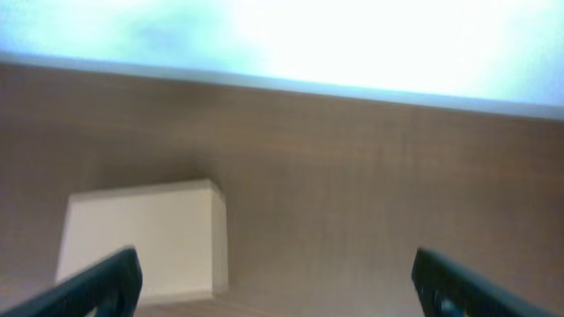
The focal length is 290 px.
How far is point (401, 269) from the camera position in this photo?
432 millimetres

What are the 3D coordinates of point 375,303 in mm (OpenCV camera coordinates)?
(141, 213, 414)

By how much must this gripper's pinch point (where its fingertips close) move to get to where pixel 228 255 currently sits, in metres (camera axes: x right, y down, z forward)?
(-0.080, 0.121, 0.356)

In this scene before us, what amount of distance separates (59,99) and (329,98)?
563 mm

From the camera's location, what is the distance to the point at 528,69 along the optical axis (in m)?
0.441

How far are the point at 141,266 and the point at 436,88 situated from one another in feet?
1.797

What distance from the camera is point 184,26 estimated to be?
47.8 centimetres

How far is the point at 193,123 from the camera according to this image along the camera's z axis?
21.93 inches

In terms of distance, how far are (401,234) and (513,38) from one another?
0.326 meters

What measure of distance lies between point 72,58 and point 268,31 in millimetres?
450

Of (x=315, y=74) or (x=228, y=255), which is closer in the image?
(x=228, y=255)

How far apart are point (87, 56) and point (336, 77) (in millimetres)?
514

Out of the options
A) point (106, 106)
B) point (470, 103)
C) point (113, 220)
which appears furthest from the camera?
point (106, 106)

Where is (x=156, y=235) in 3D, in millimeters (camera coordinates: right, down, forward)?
(-159, 101, 368)

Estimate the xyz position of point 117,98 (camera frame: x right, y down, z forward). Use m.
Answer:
(-0.337, -0.123, 0.591)

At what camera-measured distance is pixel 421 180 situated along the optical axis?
19.24 inches

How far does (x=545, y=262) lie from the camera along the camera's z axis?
1.403ft

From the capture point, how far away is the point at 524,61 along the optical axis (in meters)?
0.429

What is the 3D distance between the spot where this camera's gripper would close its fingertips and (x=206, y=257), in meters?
0.287

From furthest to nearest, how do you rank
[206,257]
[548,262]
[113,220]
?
[548,262] > [113,220] > [206,257]

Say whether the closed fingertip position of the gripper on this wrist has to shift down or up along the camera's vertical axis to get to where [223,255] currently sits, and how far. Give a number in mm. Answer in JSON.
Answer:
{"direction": "down", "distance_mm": 110}

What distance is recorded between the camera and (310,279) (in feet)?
1.415

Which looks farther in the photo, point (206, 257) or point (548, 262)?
point (548, 262)

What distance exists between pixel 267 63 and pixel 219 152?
186 mm

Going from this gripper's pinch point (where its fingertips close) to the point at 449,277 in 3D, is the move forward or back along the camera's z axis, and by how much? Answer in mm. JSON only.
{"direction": "back", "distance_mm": 19}

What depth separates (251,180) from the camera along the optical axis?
0.502 metres
